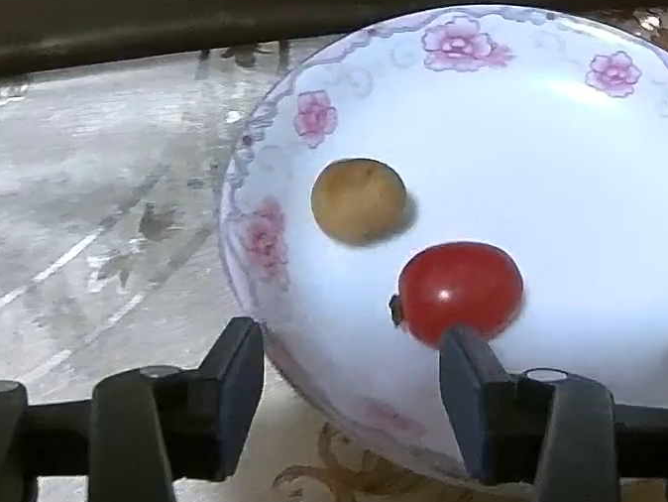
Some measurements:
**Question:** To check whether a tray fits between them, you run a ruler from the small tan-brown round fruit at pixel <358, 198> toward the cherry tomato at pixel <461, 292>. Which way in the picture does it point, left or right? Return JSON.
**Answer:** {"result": "right"}

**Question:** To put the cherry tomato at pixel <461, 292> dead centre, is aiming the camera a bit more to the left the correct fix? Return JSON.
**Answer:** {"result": "no"}

